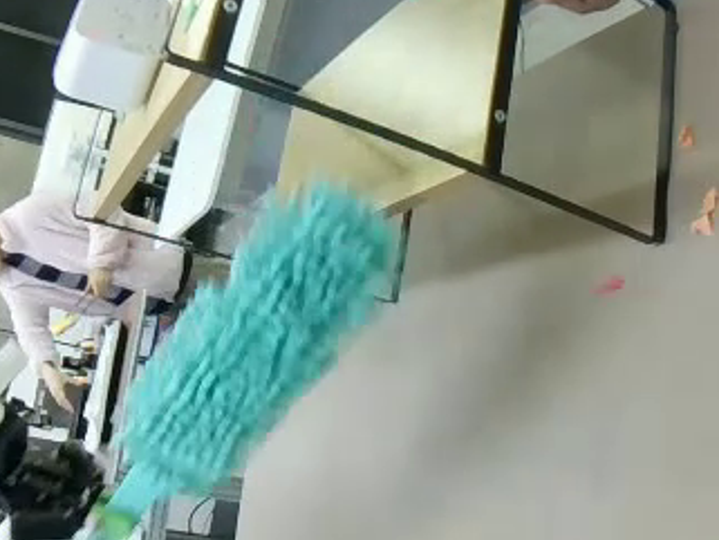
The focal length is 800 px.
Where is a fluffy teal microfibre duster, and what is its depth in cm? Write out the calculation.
Location: (254, 341)
Opposite edges: (169, 336), (276, 421)
Size in pixels = √((276 - 169)² + (421 - 336)²) = 137 px
True size ≈ 10.2 cm
Distance = focal length · true size / size in pixels = 800 · 10.2 / 137 = 59.6 cm
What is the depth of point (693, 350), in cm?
51.9
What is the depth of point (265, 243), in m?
0.54
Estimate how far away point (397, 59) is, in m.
0.62
